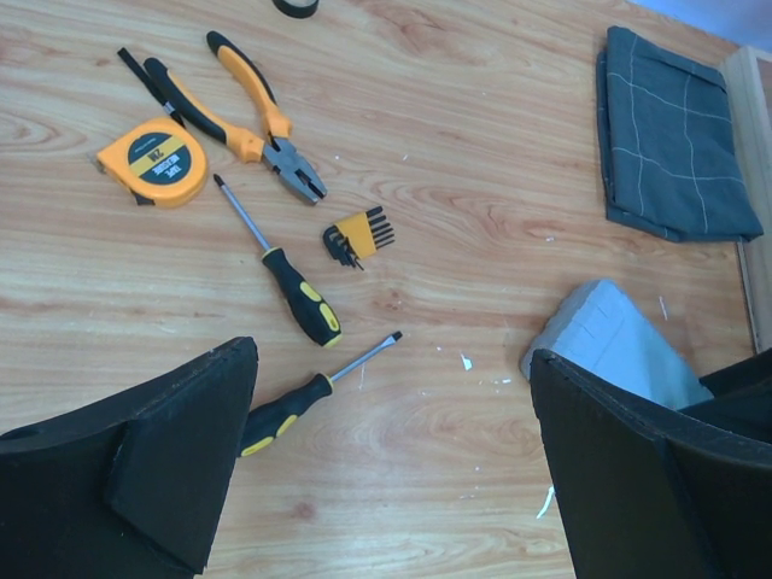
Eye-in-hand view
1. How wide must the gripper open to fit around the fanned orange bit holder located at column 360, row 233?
3.5 cm.
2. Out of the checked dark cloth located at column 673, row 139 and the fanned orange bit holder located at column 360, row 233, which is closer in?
The fanned orange bit holder.
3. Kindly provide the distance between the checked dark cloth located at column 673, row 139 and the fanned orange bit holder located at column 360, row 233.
41.0 cm.
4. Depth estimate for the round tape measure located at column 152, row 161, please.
32.8 cm.
